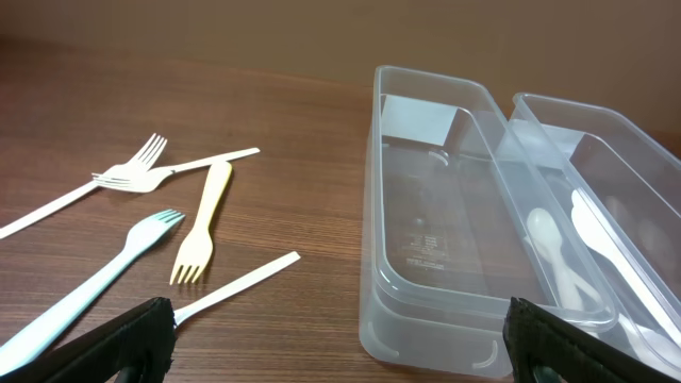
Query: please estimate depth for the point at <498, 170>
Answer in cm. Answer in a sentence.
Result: The depth is 33.8 centimetres.
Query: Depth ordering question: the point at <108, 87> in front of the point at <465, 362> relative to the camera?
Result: no
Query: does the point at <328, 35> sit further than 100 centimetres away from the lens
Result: no
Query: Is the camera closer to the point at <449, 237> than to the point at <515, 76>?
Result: yes
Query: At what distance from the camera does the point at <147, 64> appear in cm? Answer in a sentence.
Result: The camera is 54.2 centimetres from the point at <147, 64>.
